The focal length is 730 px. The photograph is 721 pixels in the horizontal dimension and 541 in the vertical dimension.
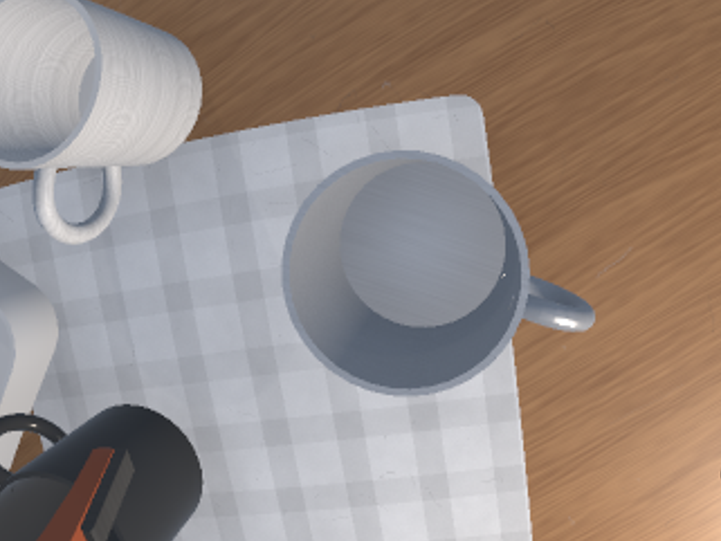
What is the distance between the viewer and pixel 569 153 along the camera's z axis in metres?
0.36

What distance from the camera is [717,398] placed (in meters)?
0.36

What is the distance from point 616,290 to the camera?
14.36 inches

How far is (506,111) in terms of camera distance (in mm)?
361

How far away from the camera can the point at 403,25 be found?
0.36 m

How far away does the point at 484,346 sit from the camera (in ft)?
0.93

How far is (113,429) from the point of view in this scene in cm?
37.3

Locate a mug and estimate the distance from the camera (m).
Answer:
[414,274], 0.375 m

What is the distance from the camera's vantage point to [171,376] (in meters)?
0.41
